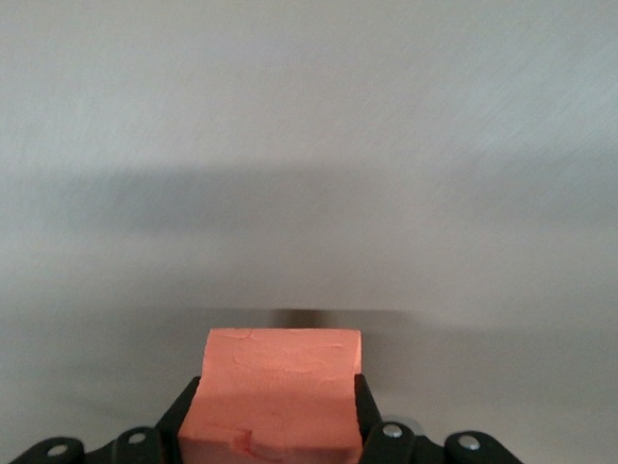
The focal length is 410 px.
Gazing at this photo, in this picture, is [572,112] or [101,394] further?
[101,394]

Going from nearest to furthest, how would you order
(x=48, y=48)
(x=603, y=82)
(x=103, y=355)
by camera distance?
1. (x=603, y=82)
2. (x=48, y=48)
3. (x=103, y=355)

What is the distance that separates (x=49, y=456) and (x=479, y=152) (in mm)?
181

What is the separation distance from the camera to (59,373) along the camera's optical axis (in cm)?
22.3

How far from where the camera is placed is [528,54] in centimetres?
16.7

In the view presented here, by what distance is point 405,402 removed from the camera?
19.7 centimetres

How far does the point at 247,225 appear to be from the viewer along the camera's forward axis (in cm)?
19.6

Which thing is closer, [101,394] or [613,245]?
[613,245]

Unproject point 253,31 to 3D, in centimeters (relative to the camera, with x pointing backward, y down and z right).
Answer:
(-18.0, -8.7, -2.4)

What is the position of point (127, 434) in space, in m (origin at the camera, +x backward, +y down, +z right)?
(-0.112, 0.057, -0.051)

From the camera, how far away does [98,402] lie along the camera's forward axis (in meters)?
0.222

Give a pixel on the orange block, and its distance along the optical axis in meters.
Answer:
(278, 407), 0.128 meters

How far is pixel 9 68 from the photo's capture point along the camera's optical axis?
19.5 centimetres

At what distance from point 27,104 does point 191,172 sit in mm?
88

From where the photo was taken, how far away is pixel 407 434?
0.364ft

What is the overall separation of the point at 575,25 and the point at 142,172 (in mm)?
193

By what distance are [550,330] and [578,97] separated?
100 millimetres

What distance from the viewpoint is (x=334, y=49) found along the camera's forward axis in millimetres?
177
